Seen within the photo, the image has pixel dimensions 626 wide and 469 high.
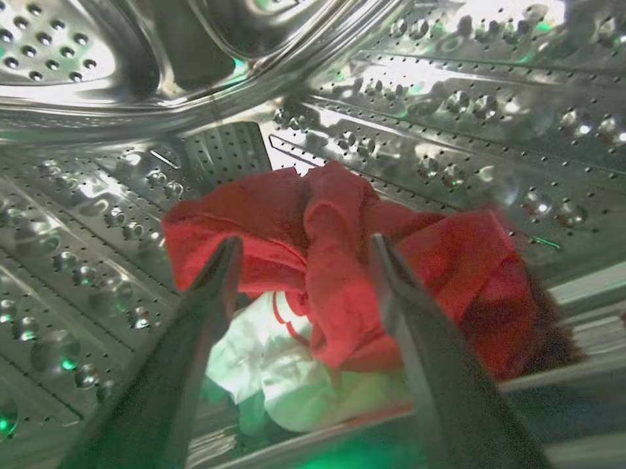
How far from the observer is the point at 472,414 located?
0.180 feet

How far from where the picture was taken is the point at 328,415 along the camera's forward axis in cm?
13.9

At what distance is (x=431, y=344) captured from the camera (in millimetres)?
67

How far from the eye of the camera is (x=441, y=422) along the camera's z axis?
0.056m

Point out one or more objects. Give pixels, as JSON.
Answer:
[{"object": "drum", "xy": [27, 195]}, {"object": "red-and-white garment", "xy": [340, 274]}]

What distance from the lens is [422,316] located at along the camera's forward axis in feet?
0.238

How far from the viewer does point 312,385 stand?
14.5 centimetres

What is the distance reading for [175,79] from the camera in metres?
0.298

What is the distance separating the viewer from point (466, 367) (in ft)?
0.203
